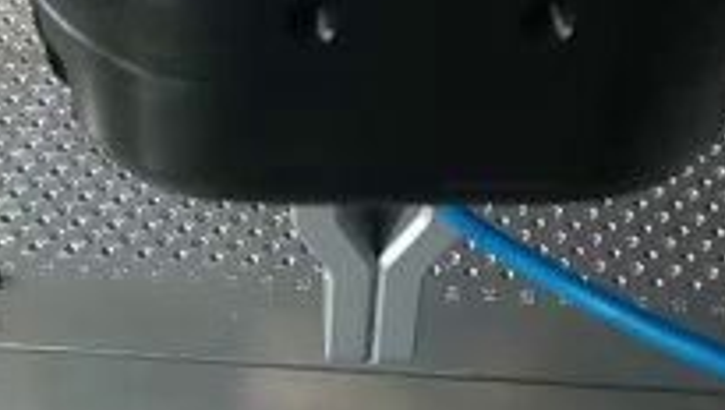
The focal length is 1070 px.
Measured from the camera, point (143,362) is 53.2 centimetres away.
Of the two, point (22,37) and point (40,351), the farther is point (22,37).
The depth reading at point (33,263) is 57.1 centimetres.
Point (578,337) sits 56.3 centimetres from the camera.
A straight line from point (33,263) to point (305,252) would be 14.8 centimetres long.
